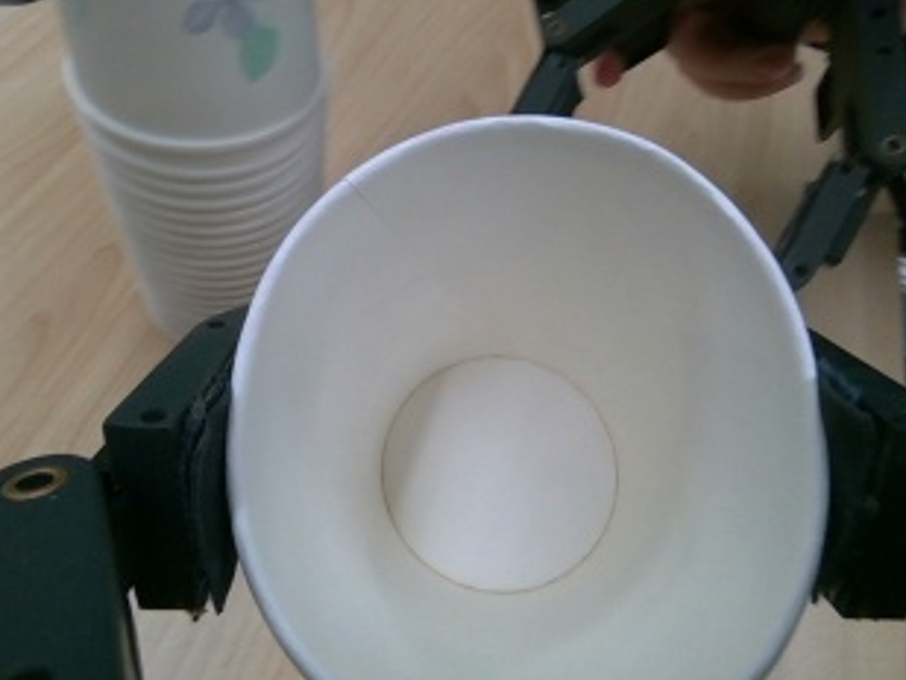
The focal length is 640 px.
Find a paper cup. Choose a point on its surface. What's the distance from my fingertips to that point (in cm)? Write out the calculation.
Where the fingertips would meet: at (485, 373), depth ≈ 11.2 cm
Paper cup: at (529, 452), depth ≈ 12.2 cm
Forward = object depth - fingertip depth = 12.2 - 11.2 = 1.0 cm
Right of the fingertips ≈ 0.9 cm
Down from the fingertips ≈ 1.6 cm
Distance = √(forward² + right² + down²) = √(1.0² + 0.9² + 1.6²) = 2.1 cm
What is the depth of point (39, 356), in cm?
23.7
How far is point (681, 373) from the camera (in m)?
0.093
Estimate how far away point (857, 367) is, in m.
0.077
